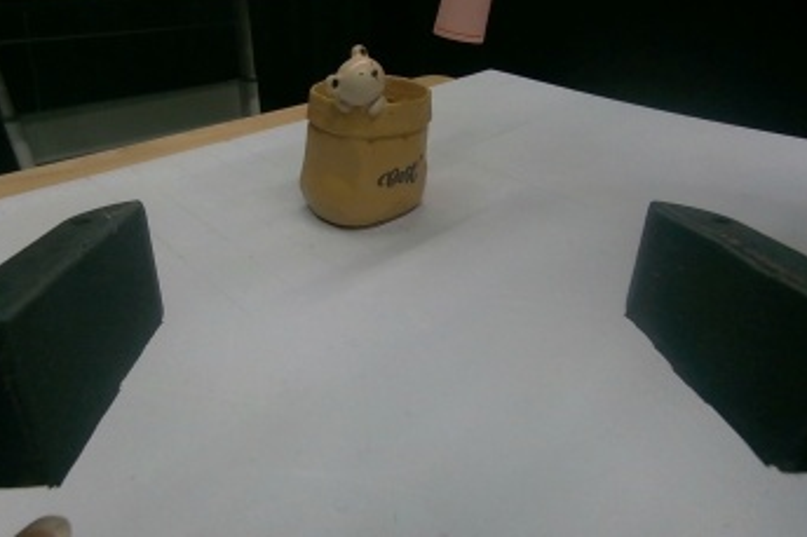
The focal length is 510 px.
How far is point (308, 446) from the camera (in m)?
0.189
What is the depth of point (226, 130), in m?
0.524
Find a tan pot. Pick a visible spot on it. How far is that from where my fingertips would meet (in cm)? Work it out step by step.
Where the fingertips would meet: pixel (391, 234), depth ≈ 10.8 cm
Tan pot: pixel (362, 179), depth ≈ 30.5 cm
Forward = object depth − fingertip depth = 30.5 − 10.8 = 19.7 cm
Right of the fingertips ≈ -0.9 cm
Down from the fingertips ≈ -4.2 cm
Straight-line distance = √(forward² + right² + down²) = √(19.7² + (-0.9)² + (-4.2)²) = 20.2 cm
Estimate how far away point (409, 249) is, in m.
0.306
